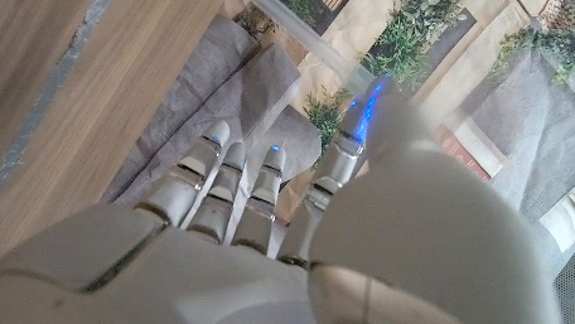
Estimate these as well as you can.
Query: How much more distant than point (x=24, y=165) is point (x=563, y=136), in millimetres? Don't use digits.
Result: Three hundred fifty millimetres
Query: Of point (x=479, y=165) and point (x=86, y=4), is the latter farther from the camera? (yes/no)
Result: No
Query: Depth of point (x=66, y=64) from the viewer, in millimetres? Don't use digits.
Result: Two hundred one millimetres
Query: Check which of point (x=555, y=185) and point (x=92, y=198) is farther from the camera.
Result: Point (x=555, y=185)
